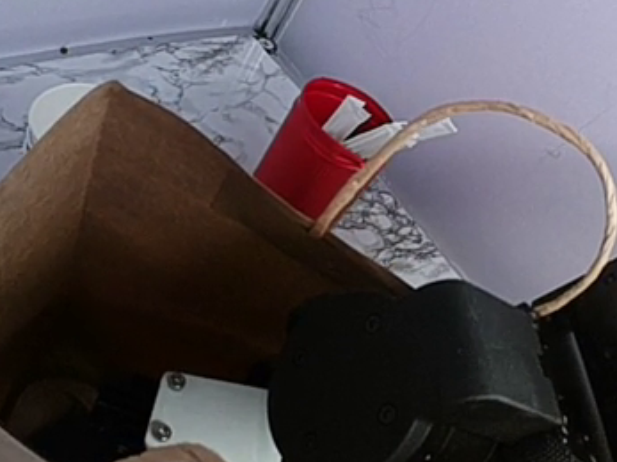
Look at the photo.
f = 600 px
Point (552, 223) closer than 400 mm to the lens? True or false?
false
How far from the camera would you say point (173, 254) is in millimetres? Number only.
254
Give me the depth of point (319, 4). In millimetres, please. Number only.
861
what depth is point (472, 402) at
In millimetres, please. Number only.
137
